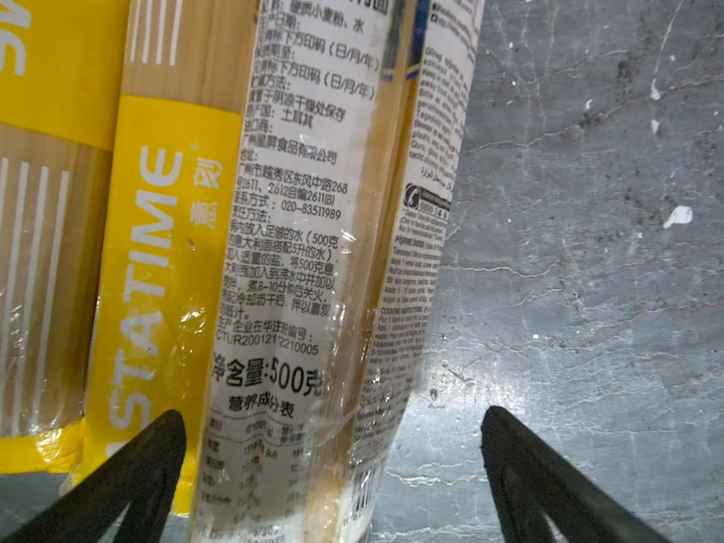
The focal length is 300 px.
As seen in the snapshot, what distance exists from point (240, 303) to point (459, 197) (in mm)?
100

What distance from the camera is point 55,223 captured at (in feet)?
0.33

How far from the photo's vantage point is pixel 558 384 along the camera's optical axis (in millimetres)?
149

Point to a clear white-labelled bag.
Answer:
[291, 235]

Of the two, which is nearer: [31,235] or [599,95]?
[31,235]

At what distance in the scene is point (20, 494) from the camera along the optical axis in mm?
132

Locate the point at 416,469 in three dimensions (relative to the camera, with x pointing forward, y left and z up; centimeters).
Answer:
(14.7, -2.4, -8.6)

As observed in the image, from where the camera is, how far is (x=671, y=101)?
14.1cm

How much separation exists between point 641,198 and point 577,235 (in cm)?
3.1

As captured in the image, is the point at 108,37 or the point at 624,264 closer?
the point at 108,37

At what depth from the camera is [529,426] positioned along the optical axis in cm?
15.0

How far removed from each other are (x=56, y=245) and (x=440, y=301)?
0.501ft

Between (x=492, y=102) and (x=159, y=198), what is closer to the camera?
(x=159, y=198)

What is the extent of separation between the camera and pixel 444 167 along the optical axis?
4.32 inches

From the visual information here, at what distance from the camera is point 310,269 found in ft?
0.29

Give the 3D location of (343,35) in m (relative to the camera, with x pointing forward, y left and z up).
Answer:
(0.084, 0.005, 0.063)

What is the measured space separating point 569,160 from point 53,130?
0.664 feet

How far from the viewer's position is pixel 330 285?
91 millimetres
